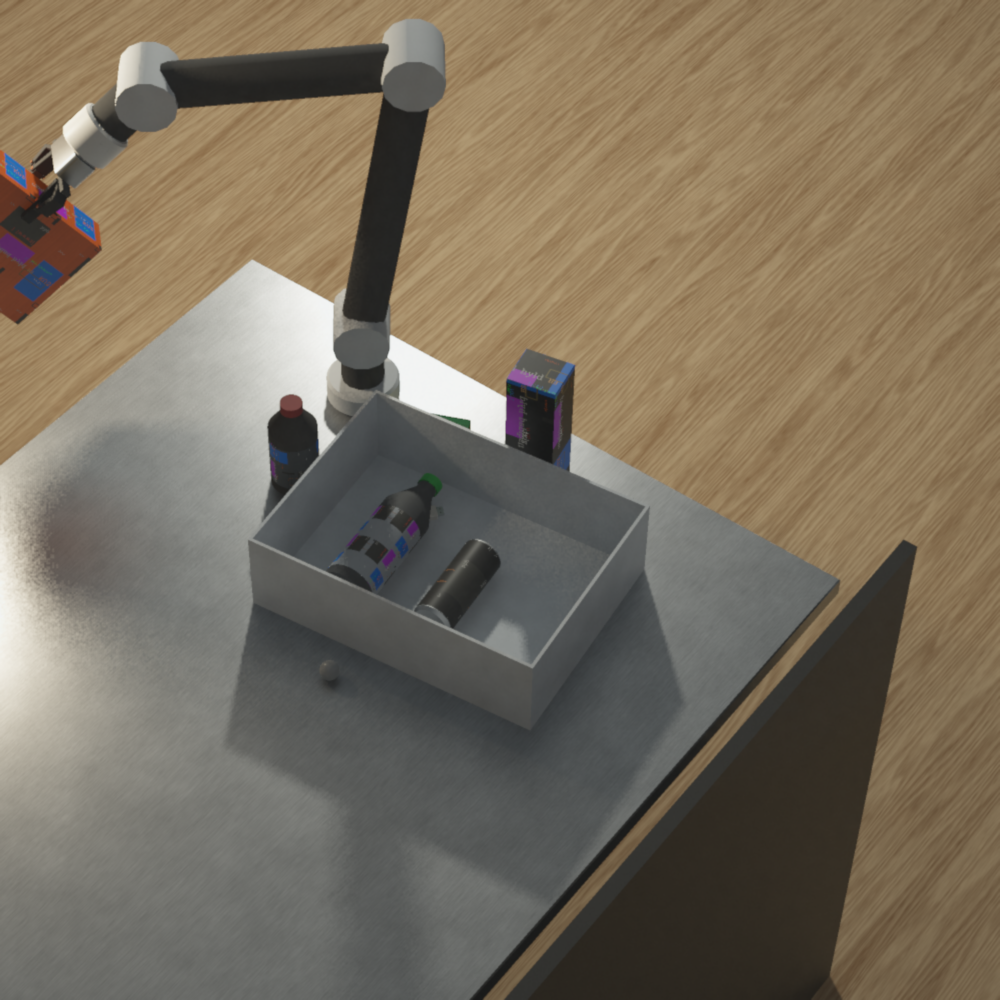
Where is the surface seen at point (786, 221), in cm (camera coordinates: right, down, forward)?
(56.1, -54.5, 506.6)

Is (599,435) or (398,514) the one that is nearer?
(398,514)

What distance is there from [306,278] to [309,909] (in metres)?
2.176

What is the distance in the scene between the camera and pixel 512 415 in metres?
3.291

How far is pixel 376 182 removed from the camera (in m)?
3.211

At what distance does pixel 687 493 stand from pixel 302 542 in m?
1.388

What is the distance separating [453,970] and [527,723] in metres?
0.351

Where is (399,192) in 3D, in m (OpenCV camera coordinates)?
(-0.125, -0.382, 3.218)

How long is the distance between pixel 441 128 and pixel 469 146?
0.079m

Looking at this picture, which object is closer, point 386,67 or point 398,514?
point 386,67

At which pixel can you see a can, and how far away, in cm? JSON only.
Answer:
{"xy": [460, 583], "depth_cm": 321.7}

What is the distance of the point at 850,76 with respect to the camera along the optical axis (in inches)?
211.62

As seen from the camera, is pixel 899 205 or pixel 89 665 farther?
pixel 899 205

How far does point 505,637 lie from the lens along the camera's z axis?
3225 millimetres

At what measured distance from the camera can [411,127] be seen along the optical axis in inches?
123.66

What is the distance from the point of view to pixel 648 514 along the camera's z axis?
3.230m

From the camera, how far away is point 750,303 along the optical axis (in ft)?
16.099

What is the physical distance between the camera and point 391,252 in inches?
129.68
